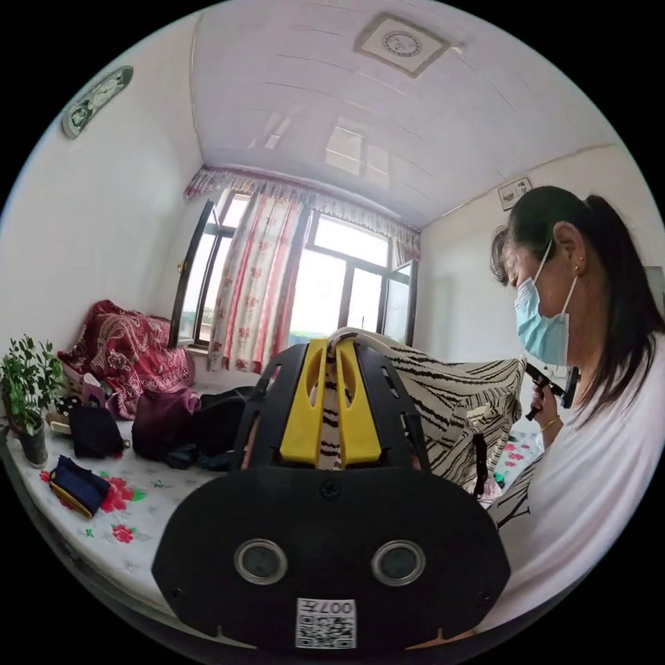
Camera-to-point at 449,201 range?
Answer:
5.8 ft
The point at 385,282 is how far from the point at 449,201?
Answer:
4.5 ft
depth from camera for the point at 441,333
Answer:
6.6 ft
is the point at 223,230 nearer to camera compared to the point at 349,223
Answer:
yes
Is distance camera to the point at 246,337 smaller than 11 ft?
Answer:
yes
